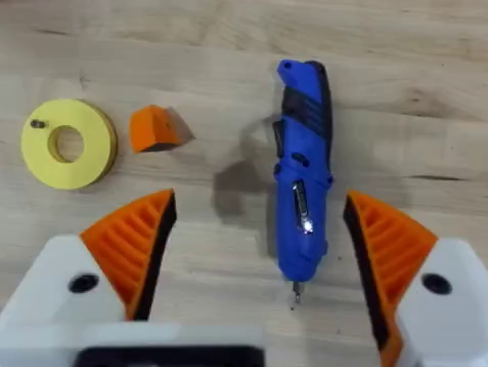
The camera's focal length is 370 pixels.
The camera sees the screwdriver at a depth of 340 mm.
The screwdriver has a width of 52 mm.
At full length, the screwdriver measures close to 204 mm.
